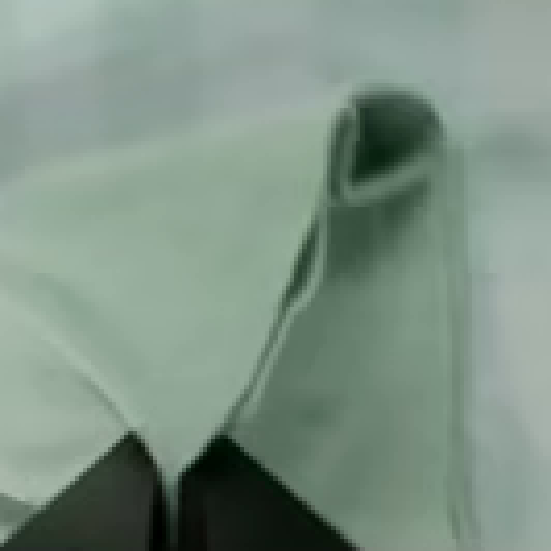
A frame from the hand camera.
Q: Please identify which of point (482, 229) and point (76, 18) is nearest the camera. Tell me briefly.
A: Checking point (482, 229) against point (76, 18), the one with less depth is point (482, 229).
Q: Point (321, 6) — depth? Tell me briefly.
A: In camera coordinates, point (321, 6) has a depth of 9.7 inches.
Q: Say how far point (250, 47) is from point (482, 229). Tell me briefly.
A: Point (250, 47) and point (482, 229) are 3.4 inches apart.
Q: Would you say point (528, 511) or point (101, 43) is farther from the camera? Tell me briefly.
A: Between point (101, 43) and point (528, 511), the one that lies farther from the camera is point (101, 43).
